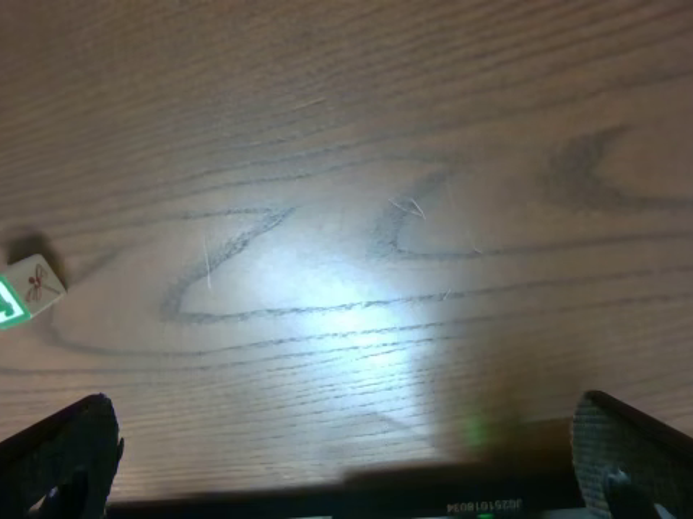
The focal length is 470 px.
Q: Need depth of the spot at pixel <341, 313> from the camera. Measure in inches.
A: 10.6 in
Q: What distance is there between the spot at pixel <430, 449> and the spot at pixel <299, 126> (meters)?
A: 0.216 m
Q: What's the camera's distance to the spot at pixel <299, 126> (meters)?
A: 0.230 m
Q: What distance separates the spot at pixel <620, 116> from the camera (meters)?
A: 0.210 m
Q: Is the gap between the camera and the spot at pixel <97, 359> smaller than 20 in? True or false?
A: true
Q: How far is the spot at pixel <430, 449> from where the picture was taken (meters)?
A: 0.302 m
